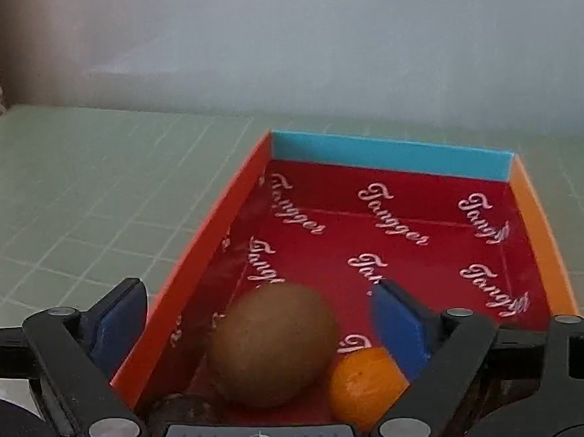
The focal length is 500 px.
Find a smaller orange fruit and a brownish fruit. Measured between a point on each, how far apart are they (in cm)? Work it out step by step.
Smaller orange fruit: pixel (368, 382), depth ≈ 17.0 cm
Brownish fruit: pixel (273, 343), depth ≈ 18.6 cm
Difference across the image ≈ 3.7 cm
Depth difference = 18.6 - 17.0 = 1.6 cm
Straight-line distance = √(difference across the image² + depth difference²) = √(3.7² + 1.6²) = 4.0 cm
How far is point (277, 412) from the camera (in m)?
0.20
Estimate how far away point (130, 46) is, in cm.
54.4
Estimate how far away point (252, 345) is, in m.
0.18
